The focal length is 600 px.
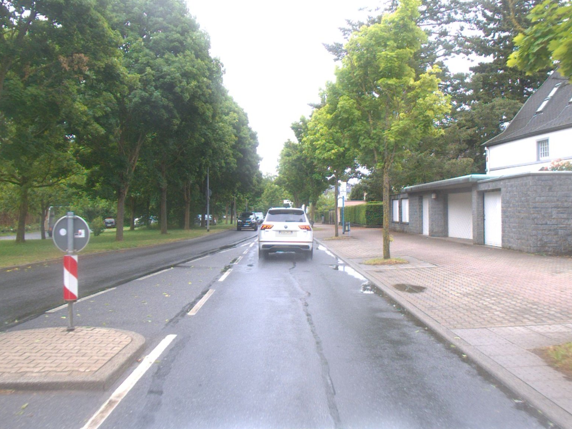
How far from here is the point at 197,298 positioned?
1062 centimetres

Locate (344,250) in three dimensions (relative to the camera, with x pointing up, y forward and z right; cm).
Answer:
(-135, 2358, 231)

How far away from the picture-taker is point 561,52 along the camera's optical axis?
18.5ft

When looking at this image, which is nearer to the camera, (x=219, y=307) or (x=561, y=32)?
(x=561, y=32)

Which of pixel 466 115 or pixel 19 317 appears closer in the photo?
pixel 19 317

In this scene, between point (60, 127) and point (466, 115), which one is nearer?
point (60, 127)

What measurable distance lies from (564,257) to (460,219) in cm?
1221

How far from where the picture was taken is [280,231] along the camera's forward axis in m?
19.0

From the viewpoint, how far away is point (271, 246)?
1893 cm

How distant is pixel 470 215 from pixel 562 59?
22.6 m

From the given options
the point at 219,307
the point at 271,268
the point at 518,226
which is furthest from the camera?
the point at 518,226

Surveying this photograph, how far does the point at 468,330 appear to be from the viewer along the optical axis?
25.1 ft

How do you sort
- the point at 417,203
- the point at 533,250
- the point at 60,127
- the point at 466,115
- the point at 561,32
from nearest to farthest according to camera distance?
the point at 561,32, the point at 533,250, the point at 60,127, the point at 417,203, the point at 466,115

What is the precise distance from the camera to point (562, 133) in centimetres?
3040

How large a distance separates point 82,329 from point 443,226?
82.6 ft

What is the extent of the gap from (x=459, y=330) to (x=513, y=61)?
321 centimetres

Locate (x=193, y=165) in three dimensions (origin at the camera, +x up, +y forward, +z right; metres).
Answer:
(3.42, 44.01, -6.78)

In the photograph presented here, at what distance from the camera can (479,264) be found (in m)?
15.5

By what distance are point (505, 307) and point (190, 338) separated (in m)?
4.97

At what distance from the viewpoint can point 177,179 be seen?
44.1m

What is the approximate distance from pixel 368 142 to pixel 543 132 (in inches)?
714

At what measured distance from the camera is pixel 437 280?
13.1 metres

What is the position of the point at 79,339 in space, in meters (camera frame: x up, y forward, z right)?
(-1.35, 6.82, -2.32)
